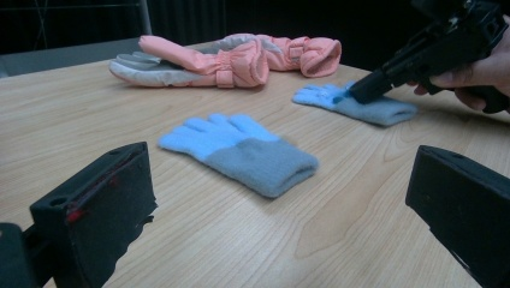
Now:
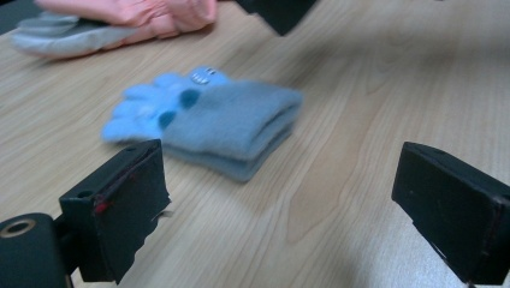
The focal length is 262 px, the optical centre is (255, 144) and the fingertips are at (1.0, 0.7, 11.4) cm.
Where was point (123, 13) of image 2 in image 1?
[196, 63]
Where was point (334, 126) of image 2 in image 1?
[351, 179]
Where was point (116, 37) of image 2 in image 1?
[185, 79]
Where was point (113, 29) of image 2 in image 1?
[185, 72]
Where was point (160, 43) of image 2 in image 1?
[217, 91]
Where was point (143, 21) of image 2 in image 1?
[210, 71]
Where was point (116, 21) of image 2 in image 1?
[189, 67]
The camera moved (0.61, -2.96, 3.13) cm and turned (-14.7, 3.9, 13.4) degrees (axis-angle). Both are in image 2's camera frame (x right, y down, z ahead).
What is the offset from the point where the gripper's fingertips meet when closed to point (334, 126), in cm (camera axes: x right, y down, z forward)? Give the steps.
Same point in image 1: (351, 179)
Lens distortion: small
With the camera's turn undone = (351, 179) rotated by (14.7, -3.9, -13.4) degrees = (330, 91)
Parallax in y = 91 - 126 = -35 px
Pixels from centre = 91 - 144 = -53 px
Depth = (focal length · move down - pixels from centre · move ahead) / parallax = (262 · (-2.96) - (-53) · 3.13) / (-35) = (-775.52 - (-165.89)) / (-35) = -609.63 / (-35) = 17.4 cm
Right of the camera = (x - centre x) · depth / focal length = (334 - 255) · 17.4 / 262 = 5.2 cm
Down from the camera = (y - centre y) · depth / focal length = (126 - 144) · 17.4 / 262 = -1.2 cm
Offset = (right, down, depth) - fingertips = (5.2, -1.2, 17.4) - (1.0, 0.7, 11.4) = (4.2, -1.9, 6.0) cm
If I closed now, would that point be between the fingertips? no
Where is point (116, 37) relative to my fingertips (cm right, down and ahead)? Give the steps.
Same point in image 1: (185, 79)
Lens distortion: small, but the parallax is too slight for a reliable depth
Depth by eye ≈ 27.4 cm
Right of the camera ≈ -14.7 cm
Down from the camera ≈ -11.3 cm
Offset = (right, down, depth) - fingertips = (-14.7, -11.3, 27.4) - (1.0, 0.7, 11.4) = (-15.7, -12.0, 16.0) cm
If I closed now, would that point be between the fingertips? no
